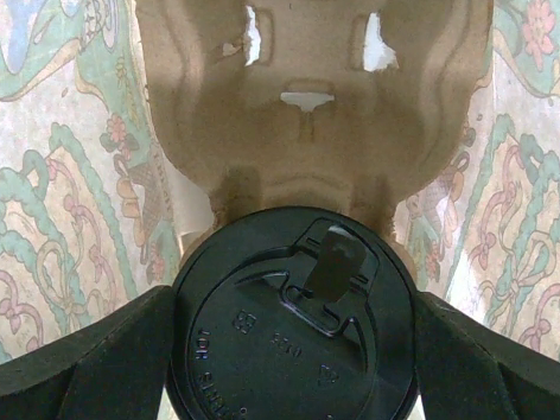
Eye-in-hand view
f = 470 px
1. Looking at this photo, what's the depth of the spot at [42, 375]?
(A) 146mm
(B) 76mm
B
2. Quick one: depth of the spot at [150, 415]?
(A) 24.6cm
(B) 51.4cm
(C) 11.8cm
C
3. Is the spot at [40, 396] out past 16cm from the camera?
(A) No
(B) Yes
A
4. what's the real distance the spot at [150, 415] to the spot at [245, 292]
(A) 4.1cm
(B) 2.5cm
A
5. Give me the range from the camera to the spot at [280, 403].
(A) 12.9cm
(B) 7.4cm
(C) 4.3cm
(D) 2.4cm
A
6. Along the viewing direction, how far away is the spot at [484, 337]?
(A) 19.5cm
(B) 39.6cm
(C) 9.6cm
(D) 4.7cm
C
